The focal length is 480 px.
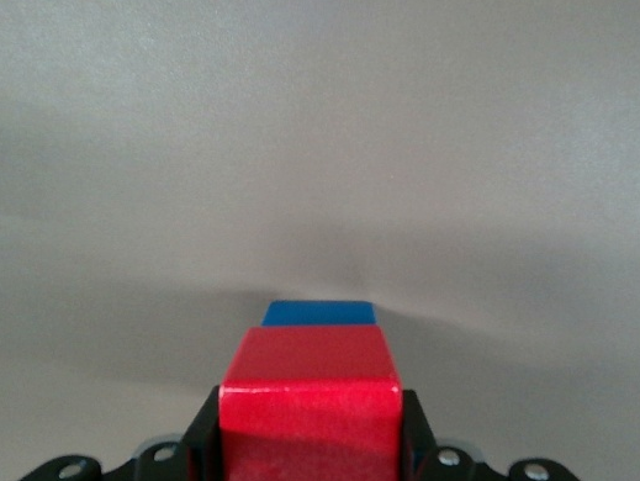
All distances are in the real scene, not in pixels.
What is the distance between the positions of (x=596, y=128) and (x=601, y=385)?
0.13m

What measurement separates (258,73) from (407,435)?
158 millimetres

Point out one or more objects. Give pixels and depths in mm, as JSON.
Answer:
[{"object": "blue block", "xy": [318, 312], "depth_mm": 214}, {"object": "red block", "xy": [311, 418], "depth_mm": 132}]

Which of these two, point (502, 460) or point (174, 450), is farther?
point (502, 460)

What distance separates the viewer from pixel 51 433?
0.803ft

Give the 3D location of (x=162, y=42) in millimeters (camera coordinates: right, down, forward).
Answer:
(-67, -85, 208)

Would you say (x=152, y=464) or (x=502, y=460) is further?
(x=502, y=460)

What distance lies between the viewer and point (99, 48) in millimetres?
210

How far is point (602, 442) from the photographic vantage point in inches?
9.40

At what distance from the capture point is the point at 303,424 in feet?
0.43

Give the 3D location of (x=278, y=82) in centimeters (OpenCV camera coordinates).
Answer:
(-1.8, -6.9, 21.0)

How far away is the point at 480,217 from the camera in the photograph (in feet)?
0.72

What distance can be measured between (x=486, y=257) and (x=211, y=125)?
0.14 metres

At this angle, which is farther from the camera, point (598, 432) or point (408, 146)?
point (598, 432)

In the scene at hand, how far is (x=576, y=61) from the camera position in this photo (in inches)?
8.03

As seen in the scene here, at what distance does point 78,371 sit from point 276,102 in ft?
0.53

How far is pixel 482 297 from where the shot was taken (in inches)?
8.88

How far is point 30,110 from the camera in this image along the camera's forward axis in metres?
0.21
